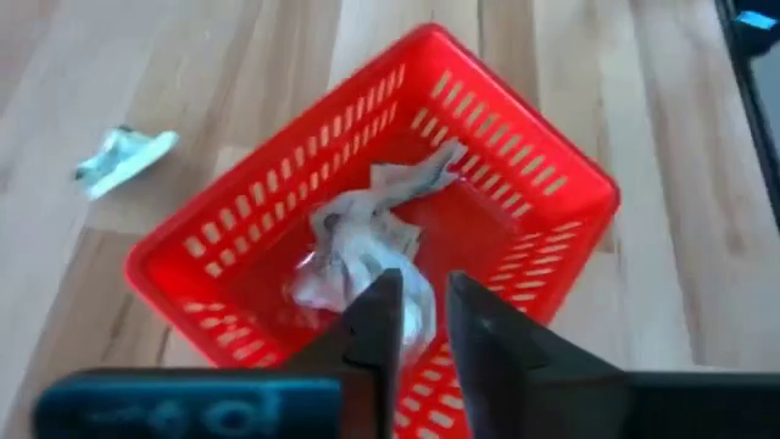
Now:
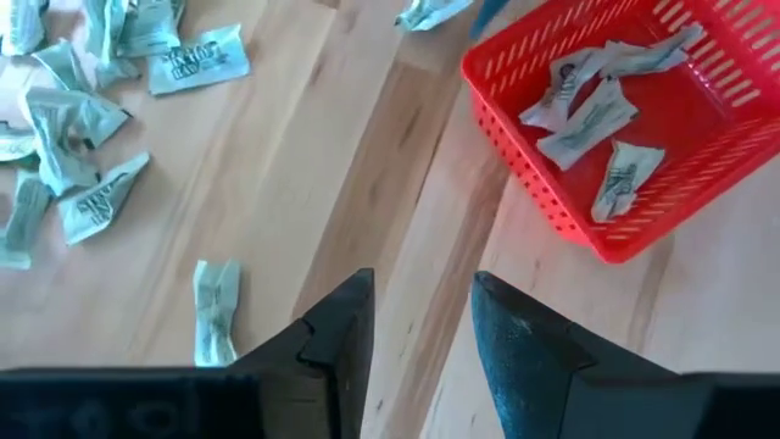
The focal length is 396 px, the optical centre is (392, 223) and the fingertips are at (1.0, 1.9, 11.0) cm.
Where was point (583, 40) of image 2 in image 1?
[341, 169]
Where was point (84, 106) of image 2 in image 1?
out of view
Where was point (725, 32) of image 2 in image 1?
[483, 148]
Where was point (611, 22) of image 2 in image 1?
[369, 144]
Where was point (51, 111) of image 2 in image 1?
out of view
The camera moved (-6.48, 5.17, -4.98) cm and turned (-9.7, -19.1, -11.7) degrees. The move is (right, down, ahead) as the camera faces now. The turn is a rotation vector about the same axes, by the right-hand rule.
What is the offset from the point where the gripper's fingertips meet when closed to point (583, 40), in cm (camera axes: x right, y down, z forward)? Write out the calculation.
Same point in image 1: (341, 169)
Lens distortion: small
With the camera's turn undone = (341, 169) rotated by (9.7, 19.1, 11.7) degrees = (495, 101)
Disparity in x = 495 − 583 = -88 px
Pixels from centre = 495 − 392 = 103 px
Depth = (focal length × move right − pixels from centre × move ahead) / disparity = (396 × (-6.48) − 103 × (-4.98)) / (-88) = (-2566.08 − (-512.94)) / (-88) = -2053.14 / (-88) = 23.3 cm
Right of the camera = (x − centre x) × depth / focal length = (583 − 392) × 23.3 / 396 = 11.2 cm
Down from the camera = (y − centre y) × depth / focal length = (40 − 223) × 23.3 / 396 = -10.8 cm
From the fingertips = (right, down, depth) − fingertips = (11.2, -10.8, 23.3) − (1.0, 1.9, 11.0) = (10.2, -12.7, 12.3) cm
Is that point where the fingertips would close? no
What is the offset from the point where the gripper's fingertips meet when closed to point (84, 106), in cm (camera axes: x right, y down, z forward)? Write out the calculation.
Same point in image 1: out of view, so can't triangulate
Depth by eye ≈ 22.4 cm
Right of the camera ≈ -17.7 cm
Down from the camera ≈ -6.7 cm
From the fingertips = (right, down, depth) − fingertips = (-17.7, -6.7, 22.4) − (1.0, 1.9, 11.0) = (-18.7, -8.6, 11.4) cm
Is that point where the fingertips would close? no
